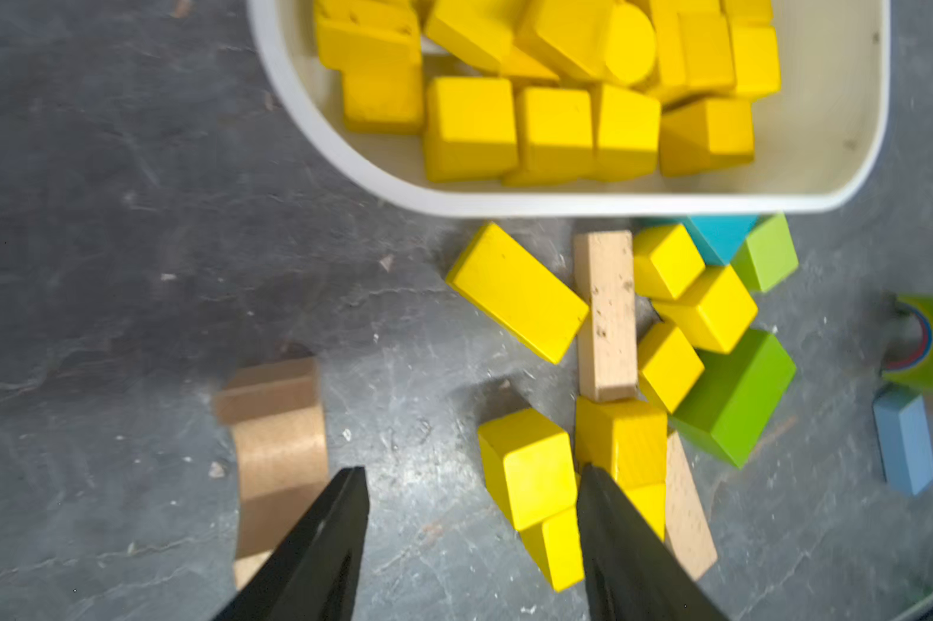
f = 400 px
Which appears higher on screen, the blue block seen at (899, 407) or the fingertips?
The blue block seen at (899, 407).
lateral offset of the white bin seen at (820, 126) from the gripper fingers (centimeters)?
16.4 centimeters to the right.
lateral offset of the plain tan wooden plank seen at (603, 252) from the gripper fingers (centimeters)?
6.3 centimeters to the right.
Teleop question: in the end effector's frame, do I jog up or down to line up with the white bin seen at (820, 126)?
Up.
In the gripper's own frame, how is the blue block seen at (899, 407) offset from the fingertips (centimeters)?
29.2 centimeters to the right, then 11.2 centimeters down, then 13.6 centimeters forward.
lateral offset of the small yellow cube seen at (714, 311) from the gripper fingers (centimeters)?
11.6 centimeters to the right.
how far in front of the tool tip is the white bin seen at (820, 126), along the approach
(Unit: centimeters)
13.0 centimeters.
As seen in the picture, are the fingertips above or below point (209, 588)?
Above.
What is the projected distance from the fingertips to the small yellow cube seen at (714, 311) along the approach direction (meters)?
0.096 meters.
